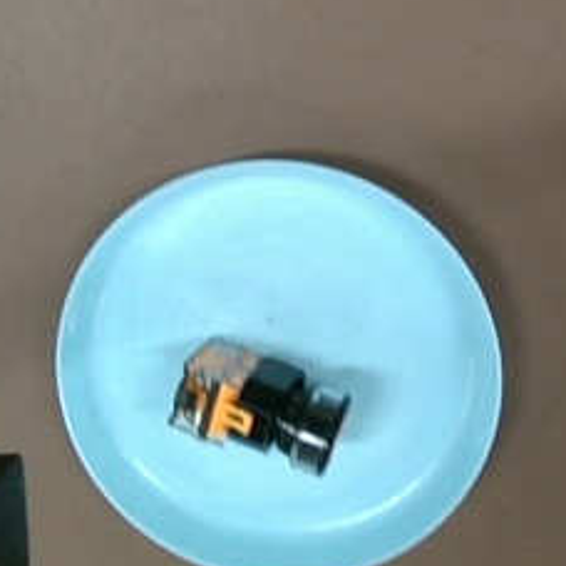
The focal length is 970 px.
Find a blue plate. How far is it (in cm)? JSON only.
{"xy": [289, 256], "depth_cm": 39.9}
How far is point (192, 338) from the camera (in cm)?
40.9
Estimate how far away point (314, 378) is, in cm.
41.1
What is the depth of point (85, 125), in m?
0.398
